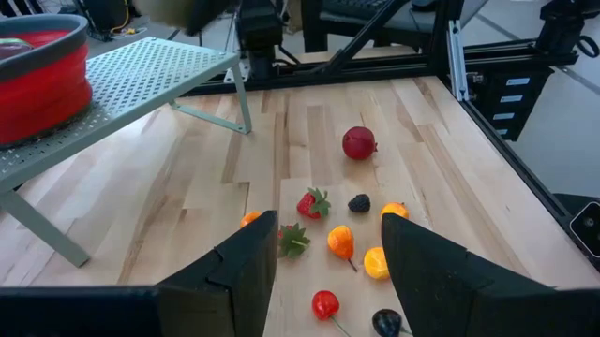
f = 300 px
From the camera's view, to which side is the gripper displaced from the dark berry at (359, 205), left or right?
left

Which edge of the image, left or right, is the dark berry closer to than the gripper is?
right

